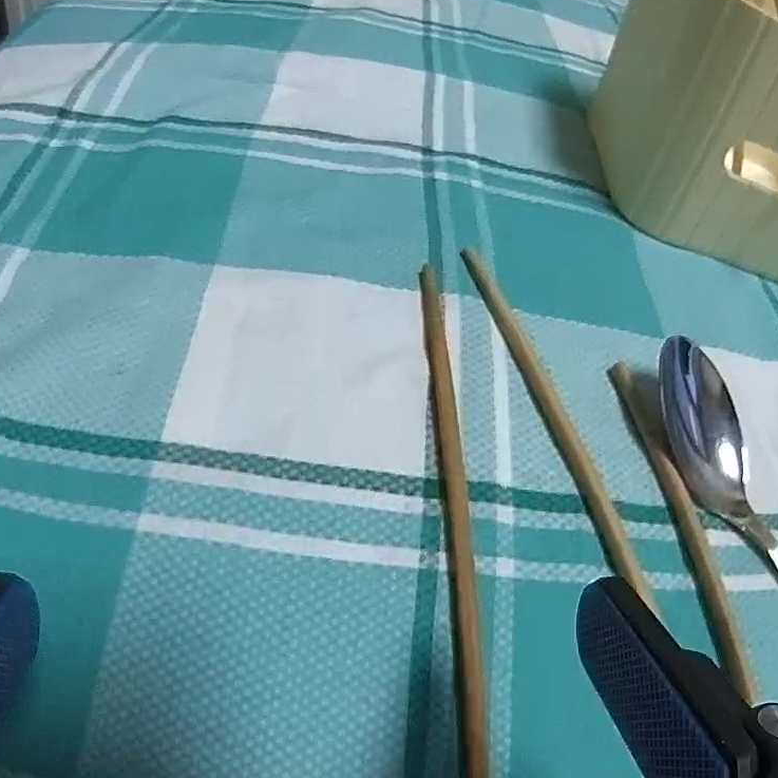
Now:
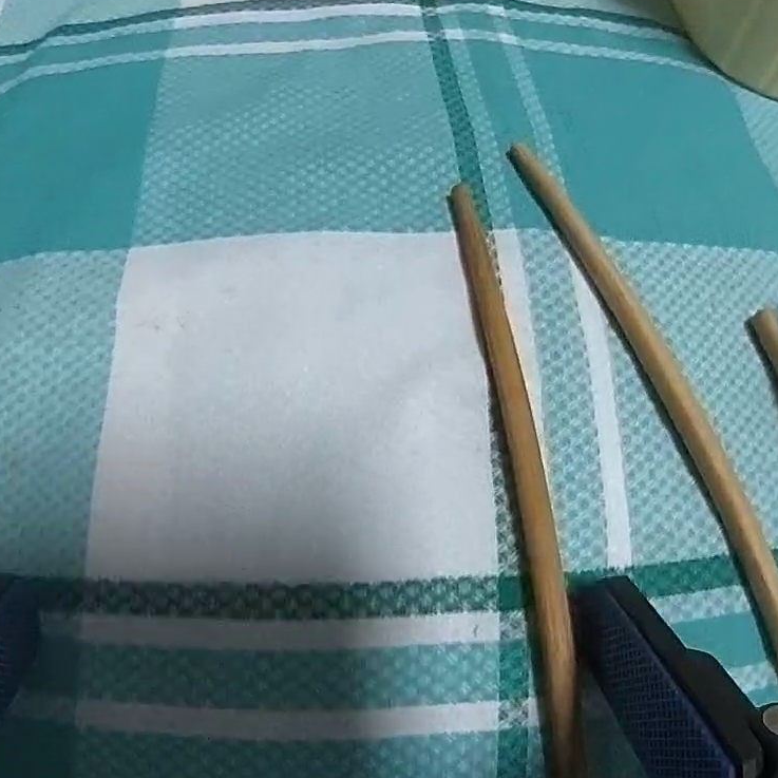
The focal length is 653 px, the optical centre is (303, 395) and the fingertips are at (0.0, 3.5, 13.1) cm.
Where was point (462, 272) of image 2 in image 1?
[421, 312]
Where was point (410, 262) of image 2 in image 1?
[390, 301]
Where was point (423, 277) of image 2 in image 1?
[397, 310]
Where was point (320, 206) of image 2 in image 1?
[339, 264]
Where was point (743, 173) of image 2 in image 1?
[627, 285]
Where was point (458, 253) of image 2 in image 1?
[420, 302]
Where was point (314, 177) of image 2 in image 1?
[337, 248]
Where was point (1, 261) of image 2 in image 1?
[124, 255]
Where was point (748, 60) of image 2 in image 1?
[647, 212]
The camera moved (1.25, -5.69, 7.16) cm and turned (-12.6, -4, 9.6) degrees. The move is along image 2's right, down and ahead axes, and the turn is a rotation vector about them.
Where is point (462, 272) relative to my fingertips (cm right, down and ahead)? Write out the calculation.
In image 1: (421, 312)
Lens distortion: small
Without the rotation = (421, 312) rotated by (12.6, 4, -9.6) degrees = (448, 133)
Parallax in y = 133 − 272 = -139 px
Pixels from centre = 133 − 395 = -262 px
Depth = (focal length × move down − pixels from centre × move ahead) ÷ parallax = (653 × (-5.69) − (-262) × 7.16) ÷ (-139) = (-3715.57 − (-1875.92)) ÷ (-139) = -1839.65 ÷ (-139) = 13.2 cm
Right of the camera = (x − centre x) × depth ÷ focal length = (462 − 303) × 13.2 ÷ 653 = 3.2 cm
Down from the camera = (y − centre y) × depth ÷ focal length = (272 − 395) × 13.2 ÷ 653 = -2.5 cm
Offset = (right, down, depth) − fingertips = (3.2, -2.5, 13.2) − (0.0, 3.5, 13.1) = (3.2, -6.0, 0.1) cm
Between the fingers? no
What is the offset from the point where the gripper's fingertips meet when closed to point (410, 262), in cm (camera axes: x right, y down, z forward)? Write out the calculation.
In image 1: (390, 301)
Lens distortion: small
Without the rotation = (390, 301) rotated by (12.6, 4, -9.6) degrees = (413, 127)
Parallax in y = 127 − 262 = -135 px
Pixels from centre = 127 − 395 = -268 px
Depth = (focal length × move down − pixels from centre × move ahead) ÷ parallax = (653 × (-5.69) − (-268) × 7.16) ÷ (-135) = (-3715.57 − (-1918.88)) ÷ (-135) = -1796.69 ÷ (-135) = 13.3 cm
Right of the camera = (x − centre x) × depth ÷ focal length = (410 − 303) × 13.3 ÷ 653 = 2.2 cm
Down from the camera = (y − centre y) × depth ÷ focal length = (262 − 395) × 13.3 ÷ 653 = -2.7 cm
Offset = (right, down, depth) − fingertips = (2.2, -2.7, 13.3) − (0.0, 3.5, 13.1) = (2.2, -6.2, 0.2) cm
Between the fingers? no
